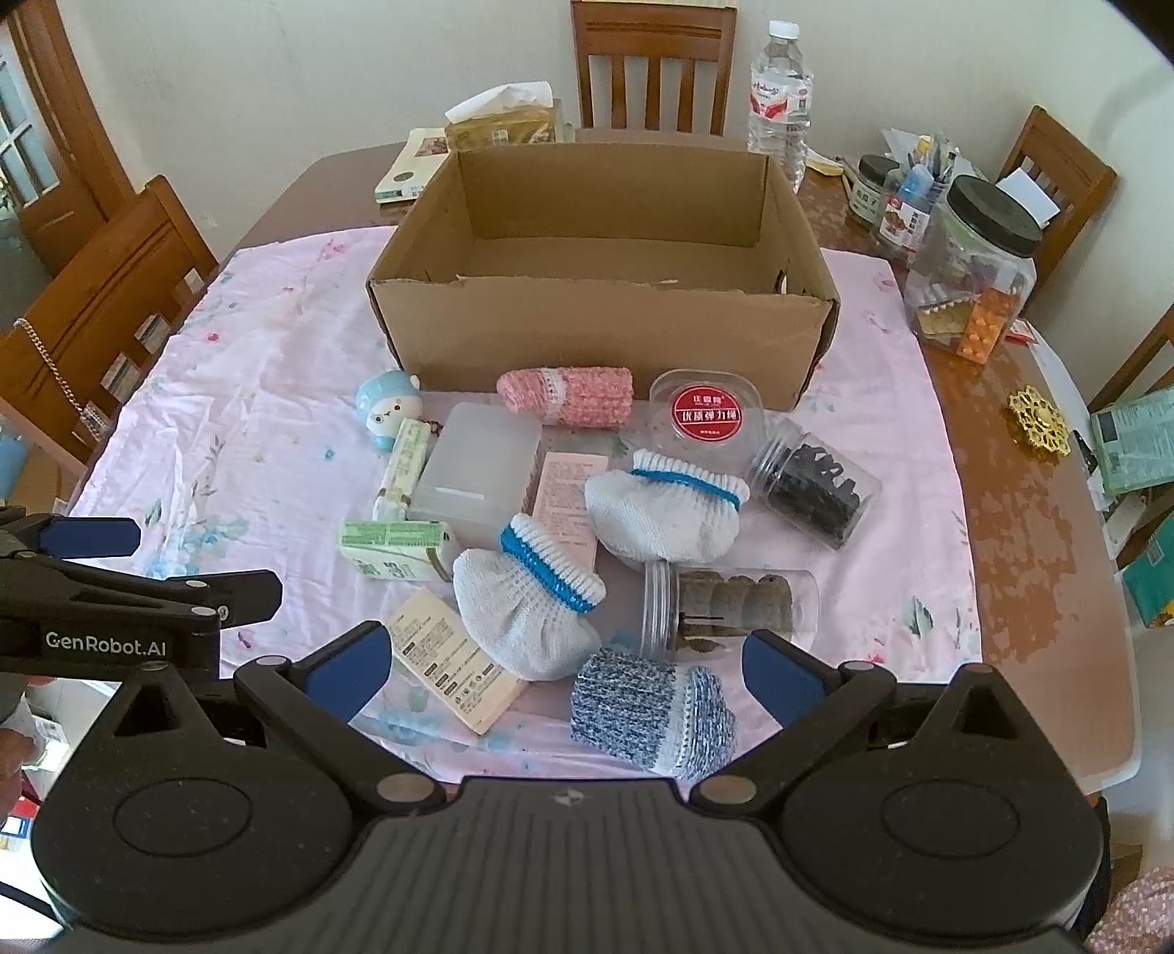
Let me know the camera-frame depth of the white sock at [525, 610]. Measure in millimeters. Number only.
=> 263
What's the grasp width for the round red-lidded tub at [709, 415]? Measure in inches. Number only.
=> 2.9
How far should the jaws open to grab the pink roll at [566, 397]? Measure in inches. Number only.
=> 1.4
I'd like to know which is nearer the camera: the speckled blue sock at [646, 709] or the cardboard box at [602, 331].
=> speckled blue sock
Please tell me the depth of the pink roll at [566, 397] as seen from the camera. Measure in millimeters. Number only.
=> 323
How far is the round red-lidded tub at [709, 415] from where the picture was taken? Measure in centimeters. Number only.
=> 32.5
